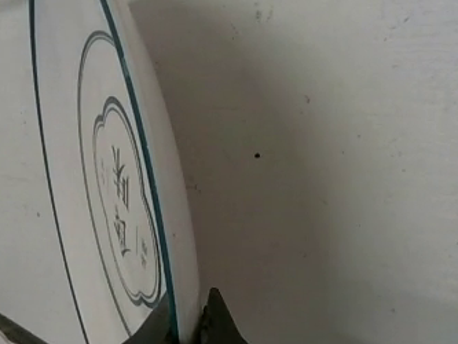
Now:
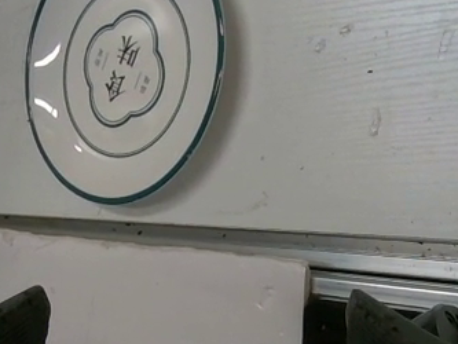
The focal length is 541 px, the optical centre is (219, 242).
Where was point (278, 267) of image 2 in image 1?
out of view
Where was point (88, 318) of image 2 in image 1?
out of view
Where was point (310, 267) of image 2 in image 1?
out of view
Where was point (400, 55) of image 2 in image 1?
out of view
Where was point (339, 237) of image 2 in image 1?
out of view
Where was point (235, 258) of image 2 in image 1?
out of view
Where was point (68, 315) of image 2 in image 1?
out of view
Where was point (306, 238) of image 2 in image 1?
out of view
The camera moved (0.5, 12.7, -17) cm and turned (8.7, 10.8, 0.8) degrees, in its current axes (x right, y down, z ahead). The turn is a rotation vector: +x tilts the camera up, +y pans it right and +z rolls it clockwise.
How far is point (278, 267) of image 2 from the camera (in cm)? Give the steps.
In image 1: out of view, so can't triangulate
Depth ≈ 30.6 cm
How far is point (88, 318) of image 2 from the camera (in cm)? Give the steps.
In image 1: out of view, so can't triangulate
Depth ≈ 40.0 cm
